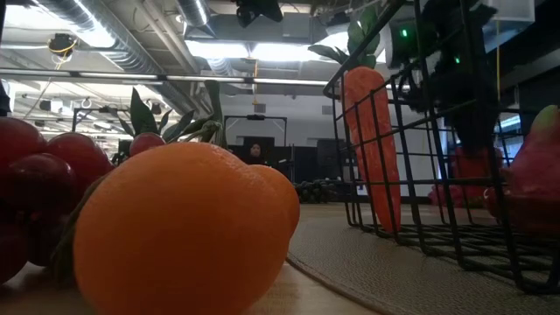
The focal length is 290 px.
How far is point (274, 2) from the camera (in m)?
0.46
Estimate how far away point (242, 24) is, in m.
0.54
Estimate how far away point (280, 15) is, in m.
0.46
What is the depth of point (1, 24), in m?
0.41
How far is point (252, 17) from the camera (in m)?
0.55
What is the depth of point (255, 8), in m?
0.47
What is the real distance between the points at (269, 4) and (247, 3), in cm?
4.3
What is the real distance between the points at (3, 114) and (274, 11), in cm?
42.8
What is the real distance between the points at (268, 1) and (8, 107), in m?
0.42
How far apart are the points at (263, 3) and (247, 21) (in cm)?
11.2
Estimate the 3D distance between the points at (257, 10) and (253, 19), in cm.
8.9
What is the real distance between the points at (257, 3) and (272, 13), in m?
0.03
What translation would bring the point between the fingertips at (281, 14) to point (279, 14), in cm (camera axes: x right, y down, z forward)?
-0.3, 0.2, -0.4
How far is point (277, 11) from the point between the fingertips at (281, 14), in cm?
0.8
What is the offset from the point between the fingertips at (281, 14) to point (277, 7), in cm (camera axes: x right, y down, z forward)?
-0.6, -0.8, -0.6
